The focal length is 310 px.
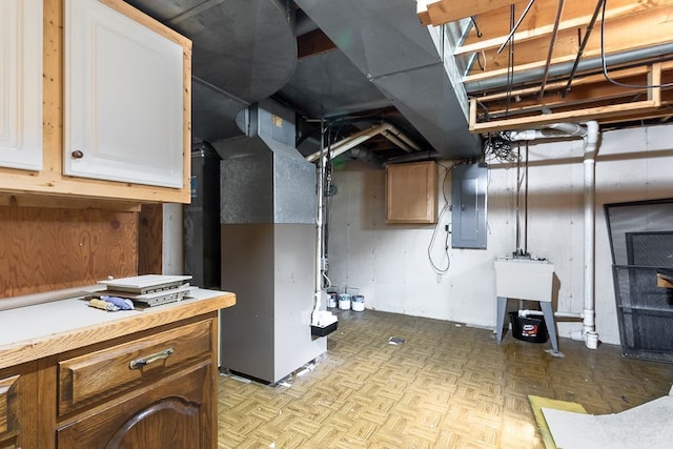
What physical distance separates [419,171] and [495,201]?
1.03 meters

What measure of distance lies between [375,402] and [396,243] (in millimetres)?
2702

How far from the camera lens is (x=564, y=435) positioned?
1.85 m

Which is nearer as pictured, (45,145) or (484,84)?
(45,145)

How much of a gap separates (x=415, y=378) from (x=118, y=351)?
233cm

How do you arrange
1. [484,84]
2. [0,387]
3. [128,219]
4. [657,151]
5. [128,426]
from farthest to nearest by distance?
1. [657,151]
2. [484,84]
3. [128,219]
4. [128,426]
5. [0,387]

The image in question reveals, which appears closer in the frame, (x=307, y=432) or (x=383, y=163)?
(x=307, y=432)

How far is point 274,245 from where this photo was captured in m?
2.44

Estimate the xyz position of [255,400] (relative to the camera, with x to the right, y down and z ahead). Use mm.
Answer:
(-587, 1266, 2264)

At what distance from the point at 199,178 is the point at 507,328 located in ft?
12.6

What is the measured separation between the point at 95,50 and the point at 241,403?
7.20 feet

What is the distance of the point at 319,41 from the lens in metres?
2.00

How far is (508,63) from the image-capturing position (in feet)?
6.62

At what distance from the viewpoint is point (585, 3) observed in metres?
1.66

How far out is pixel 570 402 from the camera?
2.25m

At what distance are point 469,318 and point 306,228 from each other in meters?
2.69

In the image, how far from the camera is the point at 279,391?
93.8 inches

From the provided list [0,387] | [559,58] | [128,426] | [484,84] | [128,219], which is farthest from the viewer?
[484,84]

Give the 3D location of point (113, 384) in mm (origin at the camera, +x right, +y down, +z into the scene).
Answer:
(-642, 459, 902)

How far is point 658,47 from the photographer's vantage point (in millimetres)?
1736

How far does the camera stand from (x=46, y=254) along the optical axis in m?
1.19

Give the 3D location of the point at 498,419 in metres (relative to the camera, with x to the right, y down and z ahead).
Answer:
(1.07, 1.28, 2.06)
